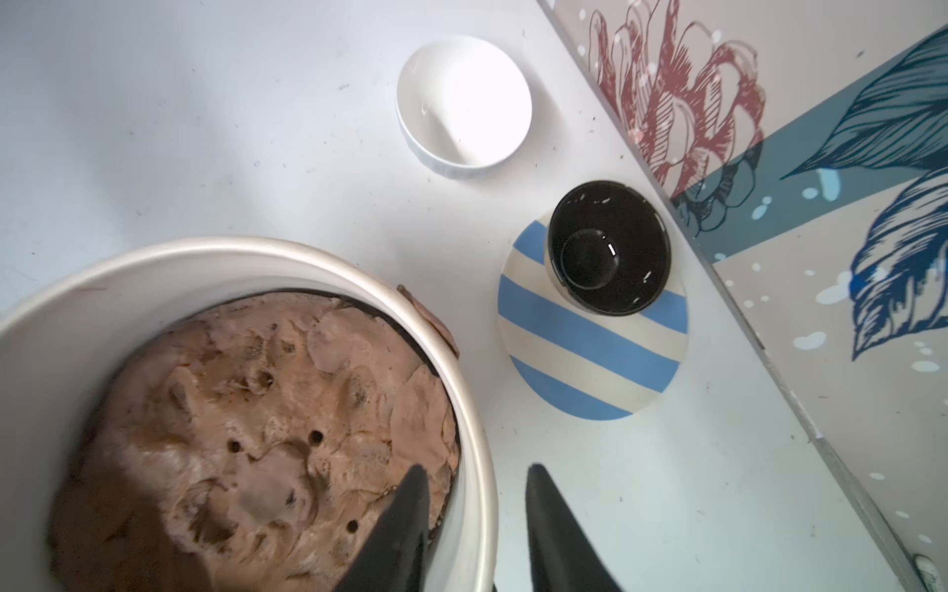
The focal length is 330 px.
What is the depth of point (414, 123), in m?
0.305
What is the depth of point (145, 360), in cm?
16.7
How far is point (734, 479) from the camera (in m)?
0.338
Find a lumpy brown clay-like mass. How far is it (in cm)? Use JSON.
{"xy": [264, 424], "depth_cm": 17.2}
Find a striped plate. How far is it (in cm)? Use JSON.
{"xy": [594, 362], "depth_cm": 32.7}
